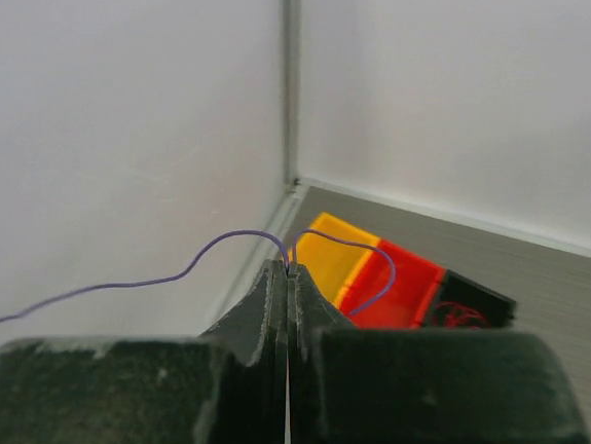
Prompt: Checking: how far is the point at [56, 106] from the point at [473, 267] (m)?
Response: 0.724 m

Prompt: Checking: how far is the point at [386, 185] from the point at [232, 93] (m)?
Response: 0.443 m

Prompt: Checking: how far is the point at [38, 119] from the point at [186, 252] (m)?
Response: 0.312 m

Prompt: Would you say the point at [38, 119] or the point at [152, 49] is farther from the camera?
Response: the point at [152, 49]

Prompt: the point at [56, 106] further than 0.2 m from cam
Reply YES or NO.
Response: YES

Prompt: Which would the camera see as farther away: the point at [386, 185] or the point at [186, 252]?
Response: the point at [386, 185]

Prompt: What's the camera's distance to the point at [473, 267] (m)?
Response: 0.774 m

